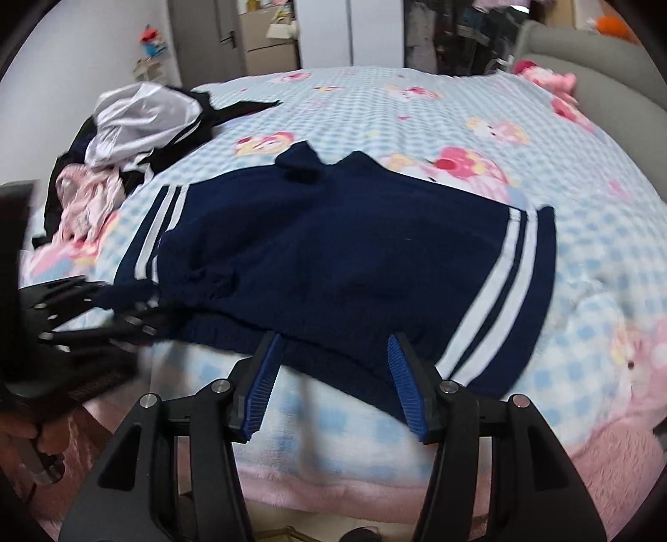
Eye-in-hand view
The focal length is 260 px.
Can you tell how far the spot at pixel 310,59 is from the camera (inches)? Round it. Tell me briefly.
About 57 inches.
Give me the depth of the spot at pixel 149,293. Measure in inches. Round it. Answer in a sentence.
I'd estimate 7 inches.
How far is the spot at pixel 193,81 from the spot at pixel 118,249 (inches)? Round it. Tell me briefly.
Best guess: 118 inches.
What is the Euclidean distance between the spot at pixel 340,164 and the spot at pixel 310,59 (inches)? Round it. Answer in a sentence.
It's about 74 inches.
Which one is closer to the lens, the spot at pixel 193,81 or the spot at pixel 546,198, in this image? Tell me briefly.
Looks like the spot at pixel 546,198.
